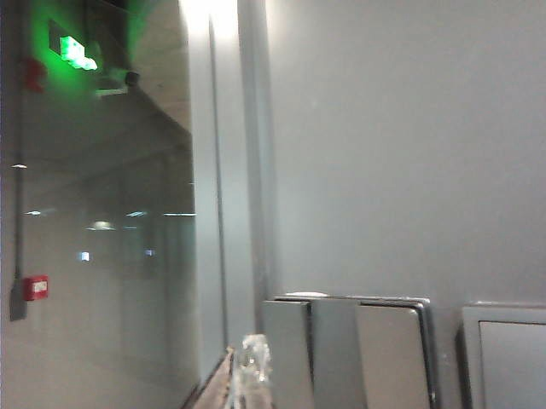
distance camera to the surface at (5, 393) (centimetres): 136
